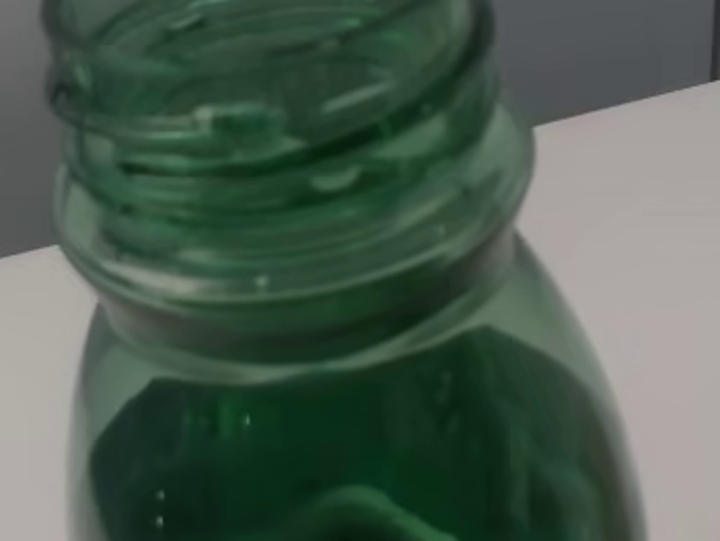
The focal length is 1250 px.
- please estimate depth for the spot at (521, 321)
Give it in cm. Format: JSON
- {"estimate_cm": 39.6}
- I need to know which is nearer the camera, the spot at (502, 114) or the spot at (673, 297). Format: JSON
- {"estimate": "spot at (673, 297)"}
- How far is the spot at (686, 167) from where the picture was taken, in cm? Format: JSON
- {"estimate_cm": 46.5}
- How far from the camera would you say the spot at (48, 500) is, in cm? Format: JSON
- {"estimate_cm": 35.9}
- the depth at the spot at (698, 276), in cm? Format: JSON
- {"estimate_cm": 41.2}
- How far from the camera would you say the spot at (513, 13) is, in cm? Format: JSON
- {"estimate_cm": 62.9}
